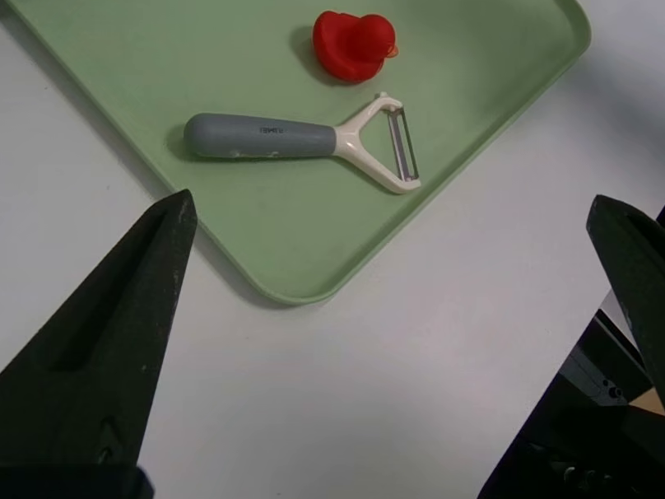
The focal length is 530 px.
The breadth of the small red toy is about 53 mm.
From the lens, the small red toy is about 325 mm away.
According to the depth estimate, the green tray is 314 mm from the camera.
